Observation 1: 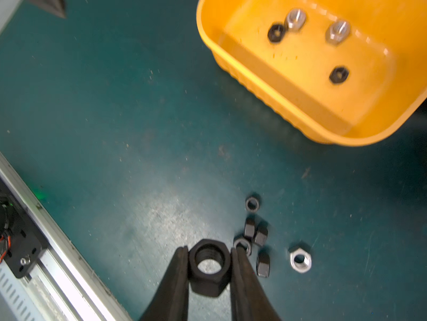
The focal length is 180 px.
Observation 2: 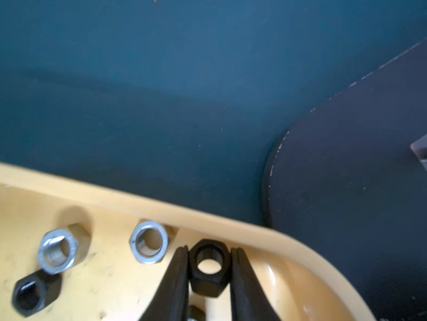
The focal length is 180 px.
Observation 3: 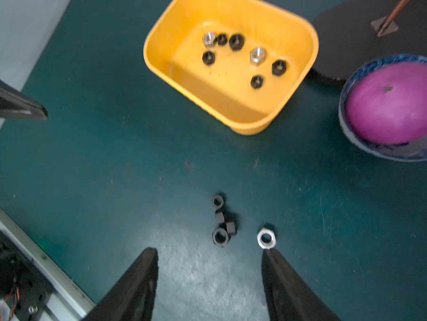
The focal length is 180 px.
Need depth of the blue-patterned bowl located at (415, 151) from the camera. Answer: Approx. 20.9 centimeters
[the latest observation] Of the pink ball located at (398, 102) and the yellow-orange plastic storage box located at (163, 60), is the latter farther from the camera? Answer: Yep
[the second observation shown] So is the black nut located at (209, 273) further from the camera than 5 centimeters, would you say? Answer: Yep
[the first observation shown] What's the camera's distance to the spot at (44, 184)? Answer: Approx. 30.0 centimeters
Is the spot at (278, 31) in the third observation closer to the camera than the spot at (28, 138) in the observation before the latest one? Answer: Nope
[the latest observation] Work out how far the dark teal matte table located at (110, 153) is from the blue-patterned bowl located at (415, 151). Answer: Approx. 44.7 centimeters
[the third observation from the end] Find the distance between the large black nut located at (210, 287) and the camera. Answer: Approx. 8.0 centimeters
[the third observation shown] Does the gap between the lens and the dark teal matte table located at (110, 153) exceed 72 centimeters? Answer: Nope
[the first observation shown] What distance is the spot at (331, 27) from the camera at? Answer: Approx. 24.8 centimeters
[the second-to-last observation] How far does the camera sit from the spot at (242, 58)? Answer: Approx. 14.6 centimeters
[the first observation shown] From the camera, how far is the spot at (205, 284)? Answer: Approx. 8.0 centimeters
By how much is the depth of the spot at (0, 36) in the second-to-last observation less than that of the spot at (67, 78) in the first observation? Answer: 17.0 centimeters
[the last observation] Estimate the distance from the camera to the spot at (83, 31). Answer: Approx. 44.1 centimeters
